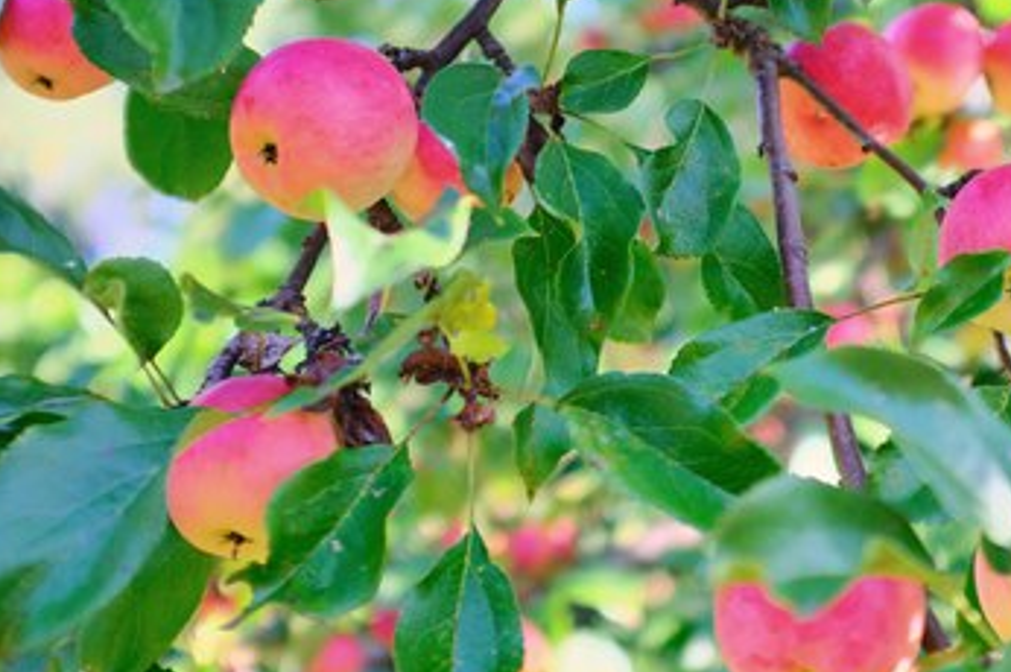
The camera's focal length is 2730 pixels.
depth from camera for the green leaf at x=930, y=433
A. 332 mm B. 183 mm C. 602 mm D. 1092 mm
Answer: C.
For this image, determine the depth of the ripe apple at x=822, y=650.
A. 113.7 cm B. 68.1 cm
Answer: B.
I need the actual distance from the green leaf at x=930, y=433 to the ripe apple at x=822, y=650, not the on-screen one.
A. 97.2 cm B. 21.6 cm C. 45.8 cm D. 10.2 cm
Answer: D.
